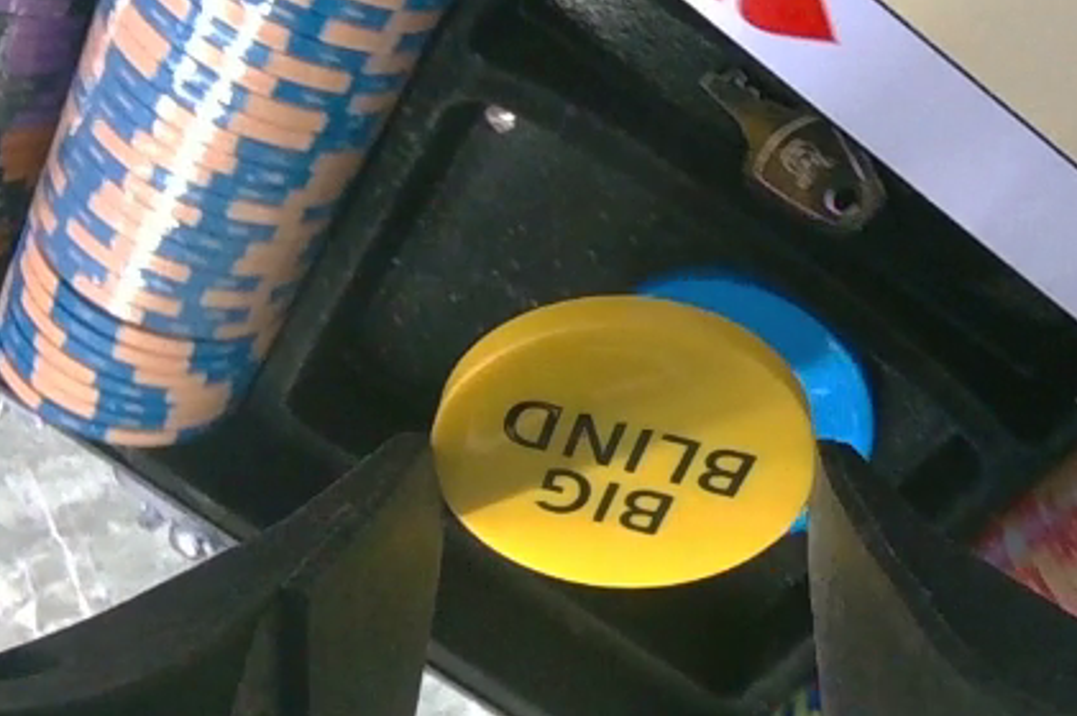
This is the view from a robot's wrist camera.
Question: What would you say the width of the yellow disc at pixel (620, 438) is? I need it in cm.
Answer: Around 4.8 centimetres across.

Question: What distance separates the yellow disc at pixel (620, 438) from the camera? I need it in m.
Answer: 0.141 metres, roughly.

